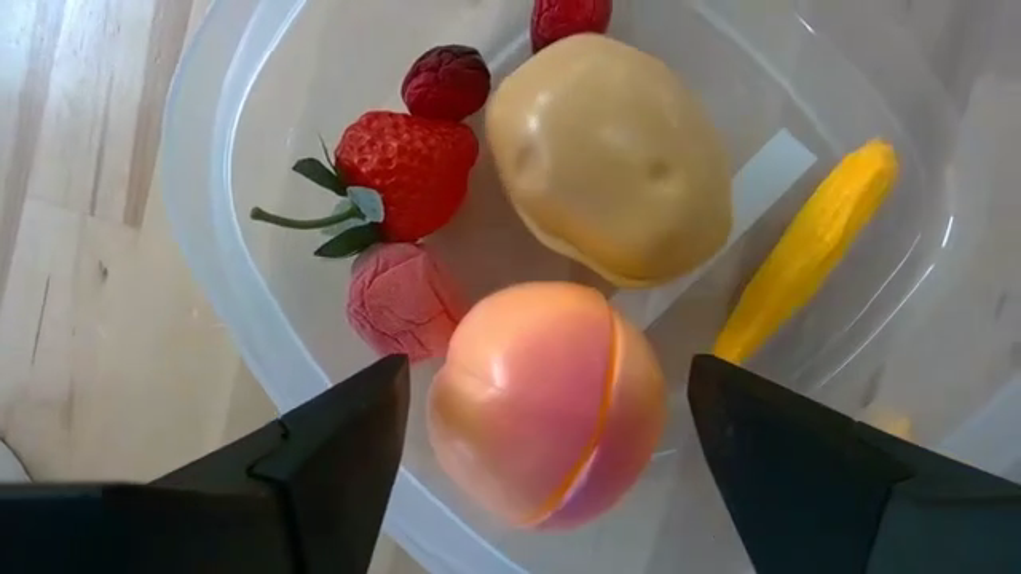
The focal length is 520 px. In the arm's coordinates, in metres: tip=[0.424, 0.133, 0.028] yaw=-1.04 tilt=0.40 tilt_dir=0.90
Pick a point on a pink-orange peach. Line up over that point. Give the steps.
Pink-orange peach: at (547, 396)
Spot straight below the gripper: (561, 382)
Gap right in the image ≈ -0.002 m
Gap up in the image ≈ 0.000 m
Image right, in the arm's axes = (cos(yaw), sin(yaw)) = (cos(-1.04), sin(-1.04)) = (0.506, -0.862)
Image up, in the arm's axes = (-sin(yaw), cos(yaw)) = (0.862, 0.506)
Move = gap right * image right + gap up * image up = -0.002 * (0.506, -0.862) + 0.000 * (0.862, 0.506) = (-0.001, 0.002) m
New position = tip + move = (0.424, 0.133) + (-0.001, 0.002) = (0.423, 0.135) m
Length of the move = sqrt((-0.001)^2 + 0.002^2) = 0.002 m
Lined up already (within 0.02 m)? 0.002 < 0.02, so yes
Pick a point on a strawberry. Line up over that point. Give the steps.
Strawberry: at (579, 23)
Spot straight below the gripper: (561, 382)
Gap right in the image ≈ 0.004 m
Gap up in the image ≈ 0.081 m
Image right, in the arm's axes = (cos(yaw), sin(yaw)) = (cos(-1.04), sin(-1.04)) = (0.506, -0.862)
Image up, in the arm's axes = (-sin(yaw), cos(yaw)) = (0.862, 0.506)
Move = gap right * image right + gap up * image up = 0.004 * (0.506, -0.862) + 0.081 * (0.862, 0.506) = (0.072, 0.038) m
New position = tip + move = (0.424, 0.133) + (0.072, 0.038) = (0.496, 0.171) m
Length of the move = sqrt(0.072^2 + 0.038^2) = 0.081 m
Lined up already (within 0.02 m)? 0.081 >= 0.02, so no
